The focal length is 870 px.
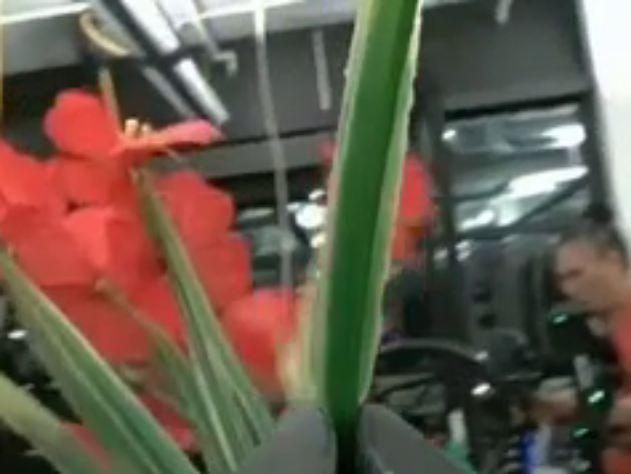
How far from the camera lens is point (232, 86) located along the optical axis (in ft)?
15.248

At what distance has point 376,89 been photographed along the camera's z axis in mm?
98

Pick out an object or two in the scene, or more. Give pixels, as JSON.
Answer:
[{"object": "red blossoms", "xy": [27, 211]}]

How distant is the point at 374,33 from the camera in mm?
98

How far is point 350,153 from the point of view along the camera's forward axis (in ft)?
0.325

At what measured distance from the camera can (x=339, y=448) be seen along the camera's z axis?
9.4 centimetres

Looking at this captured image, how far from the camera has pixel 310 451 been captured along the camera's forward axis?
0.291 feet

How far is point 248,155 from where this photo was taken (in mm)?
4592

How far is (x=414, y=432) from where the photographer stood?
0.313 ft
